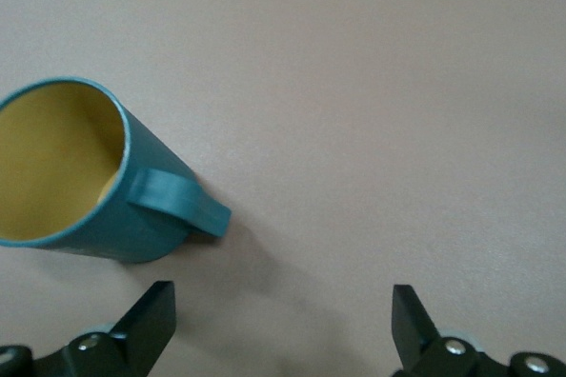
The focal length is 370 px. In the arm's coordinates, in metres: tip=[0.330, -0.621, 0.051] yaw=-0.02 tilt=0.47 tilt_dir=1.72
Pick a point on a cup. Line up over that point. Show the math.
Cup: pixel (87, 175)
Where the gripper would land: (300, 306)
Gap right in the picture ≈ -0.131 m
Gap up in the picture ≈ 0.076 m
Picture right, in the arm's axes = (cos(yaw), sin(yaw)) = (cos(-0.02), sin(-0.02)) = (1.000, -0.020)
Picture up, in the arm's axes = (-sin(yaw), cos(yaw)) = (0.020, 1.000)
Move = gap right · picture right + gap up · picture up = -0.131 · (1.000, -0.020) + 0.076 · (0.020, 1.000) = (-0.129, 0.079) m
Target = tip + move = (0.330, -0.621) + (-0.129, 0.079) = (0.201, -0.542) m
Length of the move = √((-0.129)² + 0.079²) = 0.151 m
Lined up before moving (within 0.02 m)? 0.151 ≥ 0.02, so no
